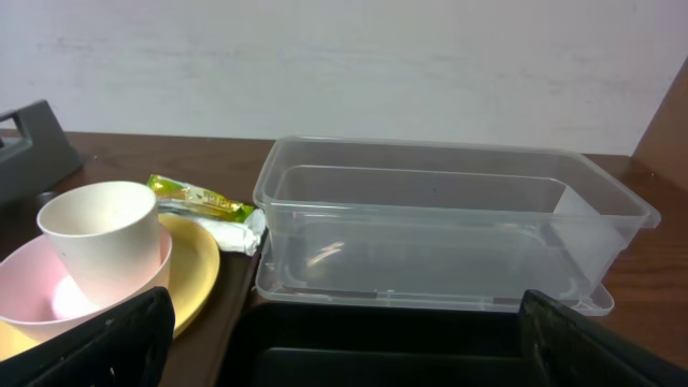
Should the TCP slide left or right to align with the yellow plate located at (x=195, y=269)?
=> left
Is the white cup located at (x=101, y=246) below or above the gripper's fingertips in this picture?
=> Above.
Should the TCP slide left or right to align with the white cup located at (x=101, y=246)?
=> left
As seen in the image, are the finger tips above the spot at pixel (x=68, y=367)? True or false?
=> True.
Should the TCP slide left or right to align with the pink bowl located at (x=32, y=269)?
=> left
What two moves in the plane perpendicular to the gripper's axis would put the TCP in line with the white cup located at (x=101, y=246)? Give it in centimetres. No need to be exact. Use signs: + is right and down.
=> -16, 6
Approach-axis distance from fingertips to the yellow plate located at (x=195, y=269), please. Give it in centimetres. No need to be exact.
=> 18
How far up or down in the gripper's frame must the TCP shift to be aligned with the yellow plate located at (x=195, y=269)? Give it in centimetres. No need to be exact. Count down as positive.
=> 12
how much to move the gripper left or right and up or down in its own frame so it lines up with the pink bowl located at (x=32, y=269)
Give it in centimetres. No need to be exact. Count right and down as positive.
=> -24, 10
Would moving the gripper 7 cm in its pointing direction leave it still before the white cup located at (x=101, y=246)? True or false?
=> True.
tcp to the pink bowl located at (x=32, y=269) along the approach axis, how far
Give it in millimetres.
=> 149
